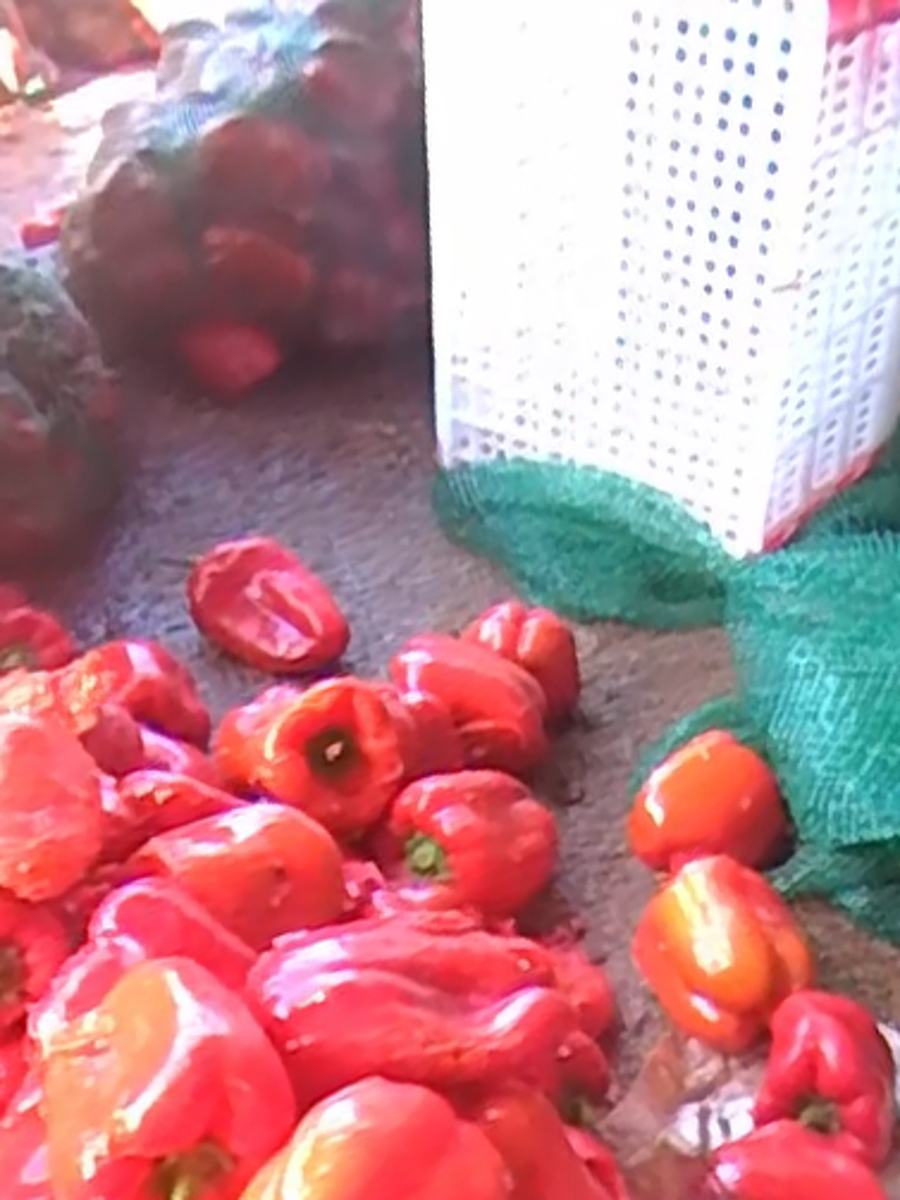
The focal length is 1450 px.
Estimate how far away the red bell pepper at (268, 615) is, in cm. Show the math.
Endpoints: (190, 612), (344, 612)
Actual size ≈ 12.4 cm
Size in pixels = 344 - 190 = 154 px
Depth = focal length * actual size / size in pixels = 1450 * 12.4 / 154 = 116.8 cm
